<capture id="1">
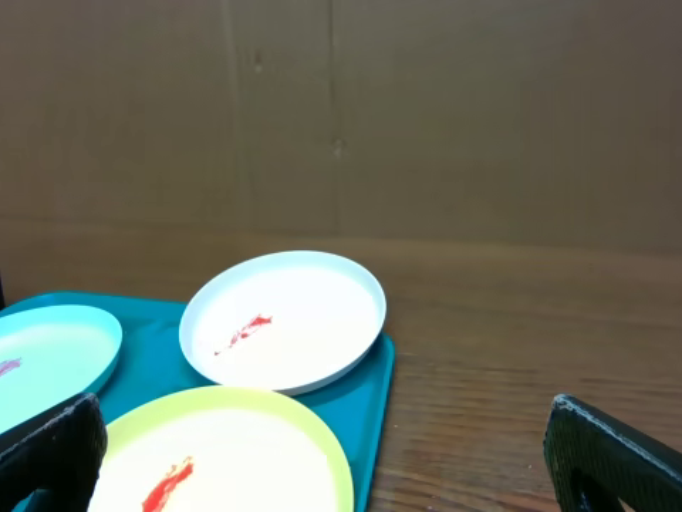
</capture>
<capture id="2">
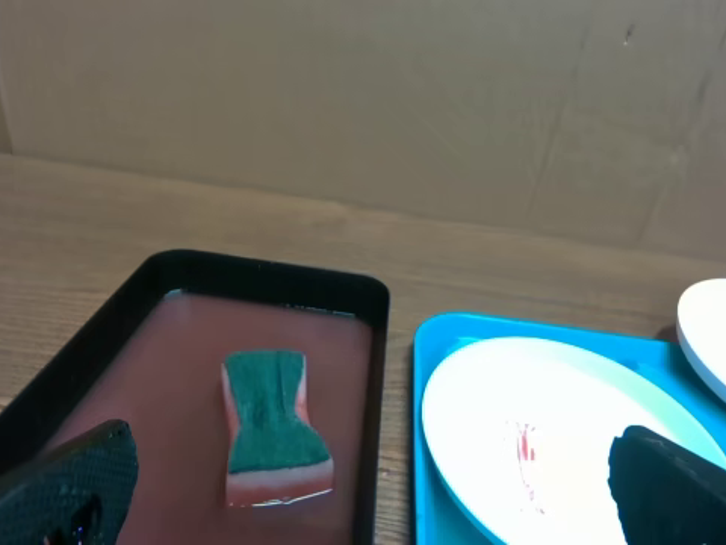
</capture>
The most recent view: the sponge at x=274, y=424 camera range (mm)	272
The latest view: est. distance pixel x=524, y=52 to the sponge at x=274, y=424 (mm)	469
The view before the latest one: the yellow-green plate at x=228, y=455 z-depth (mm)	306
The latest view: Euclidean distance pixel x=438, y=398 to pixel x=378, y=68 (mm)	392
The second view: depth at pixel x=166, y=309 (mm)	385
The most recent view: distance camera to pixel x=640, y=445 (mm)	86
